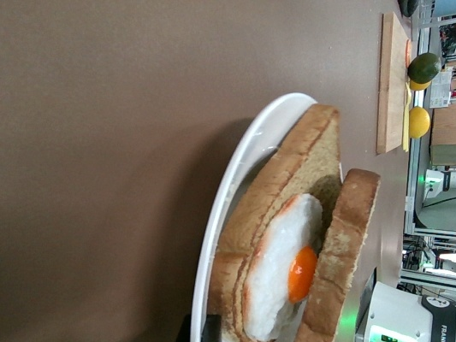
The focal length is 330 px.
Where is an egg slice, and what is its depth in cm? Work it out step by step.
Pixel: (281, 274)
Opposite edges: (260, 340), (305, 193)
Size in pixels = √((305 − 260)² + (340 − 193)²) = 154 px
True size ≈ 8.7 cm
Depth = focal length × true size ÷ size in pixels = 330 × 8.7 ÷ 154 = 18.6 cm
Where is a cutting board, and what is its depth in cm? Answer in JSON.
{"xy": [393, 76], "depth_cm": 60.2}
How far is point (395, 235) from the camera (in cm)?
100.7
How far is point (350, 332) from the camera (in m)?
0.563
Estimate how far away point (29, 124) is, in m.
0.098
